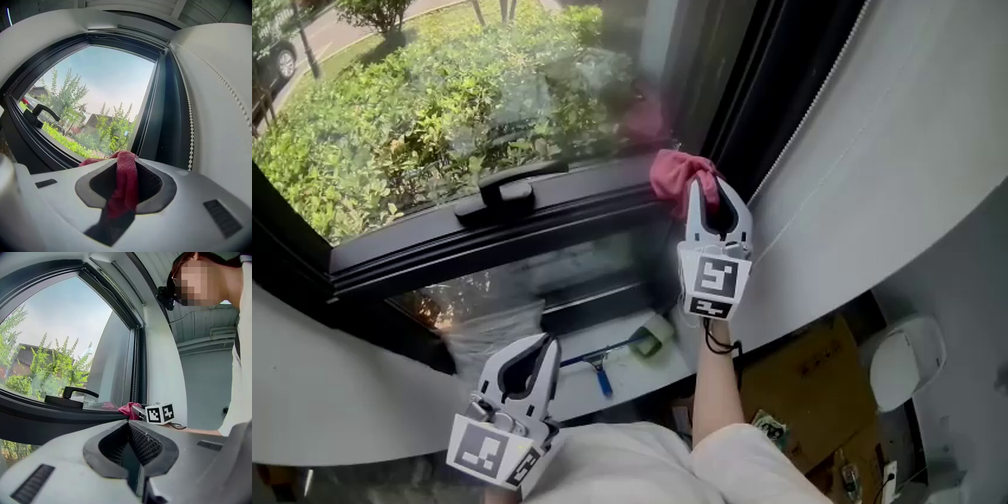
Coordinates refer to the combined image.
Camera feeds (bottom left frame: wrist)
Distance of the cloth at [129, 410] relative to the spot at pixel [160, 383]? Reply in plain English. Straight-line distance, the spot at pixel [160, 383] to the cloth at [129, 410]: 9.7 inches.
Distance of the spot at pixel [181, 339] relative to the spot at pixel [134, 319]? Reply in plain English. Straight-line distance, the spot at pixel [134, 319] to the spot at pixel [181, 339]: 64.3 inches.
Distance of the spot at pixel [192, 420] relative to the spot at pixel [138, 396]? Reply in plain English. Straight-line distance, the spot at pixel [138, 396] to the spot at pixel [192, 420]: 70.8 inches.
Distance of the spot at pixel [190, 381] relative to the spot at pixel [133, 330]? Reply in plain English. Straight-line distance, the spot at pixel [133, 330] to the spot at pixel [190, 381]: 71.0 inches.
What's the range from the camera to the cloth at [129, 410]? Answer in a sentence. By my estimate, the cloth at [129, 410] is 14.2 inches from the camera.
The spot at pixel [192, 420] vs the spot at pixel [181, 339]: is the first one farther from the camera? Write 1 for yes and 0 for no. 0
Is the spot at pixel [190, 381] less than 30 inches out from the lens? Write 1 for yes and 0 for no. 0
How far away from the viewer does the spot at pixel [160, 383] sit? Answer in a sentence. From the lens, the spot at pixel [160, 383] is about 17.6 inches away.
